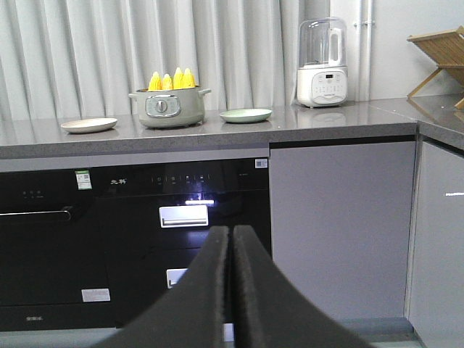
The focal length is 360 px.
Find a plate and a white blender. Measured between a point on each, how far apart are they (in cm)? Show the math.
Plate: at (89, 125), depth ≈ 136.5 cm
White blender: at (322, 72), depth ≈ 148.0 cm
Difference across the image ≈ 93.1 cm
Depth difference = 148.0 − 136.5 = 11.5 cm
Straight-line distance = √(difference across the image² + depth difference²) = √(93.1² + 11.5²) = 93.8 cm
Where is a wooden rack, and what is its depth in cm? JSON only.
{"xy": [444, 46], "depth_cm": 138.7}
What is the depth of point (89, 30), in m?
1.674
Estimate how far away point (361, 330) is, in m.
1.336
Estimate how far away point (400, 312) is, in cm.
130.8
